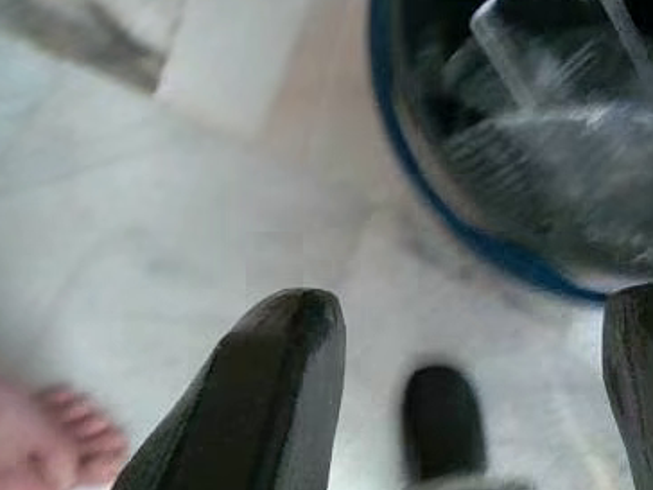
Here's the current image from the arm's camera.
Estimate depth: the bin @ (391, 65).
about 0.39m

Is the surface at (246, 336) less than 0.14m out from the lens? True or false?
true

